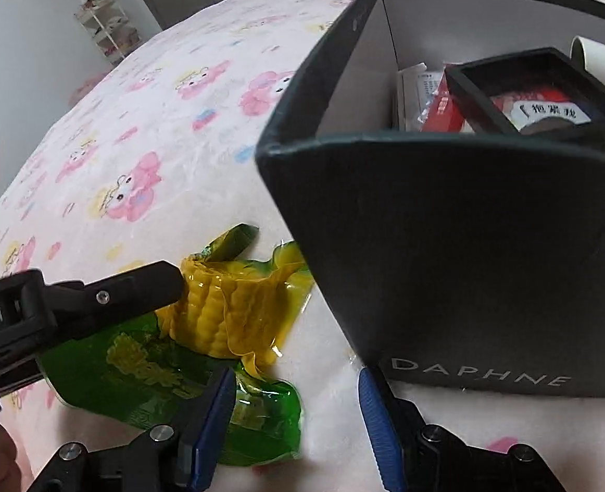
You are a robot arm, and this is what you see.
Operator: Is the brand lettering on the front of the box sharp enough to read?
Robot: Yes, it's readable
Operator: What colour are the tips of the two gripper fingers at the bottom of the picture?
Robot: They are dark blue.
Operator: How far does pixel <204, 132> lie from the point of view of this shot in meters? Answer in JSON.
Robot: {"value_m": 0.274}
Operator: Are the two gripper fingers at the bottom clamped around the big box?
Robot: No, they're apart
